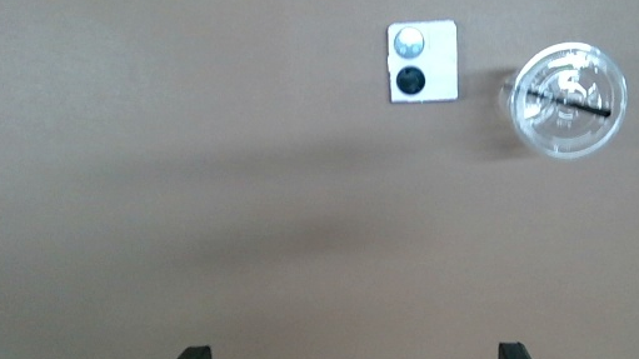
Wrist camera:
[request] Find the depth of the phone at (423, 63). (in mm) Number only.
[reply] 538
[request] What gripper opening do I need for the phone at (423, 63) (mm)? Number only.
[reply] 76
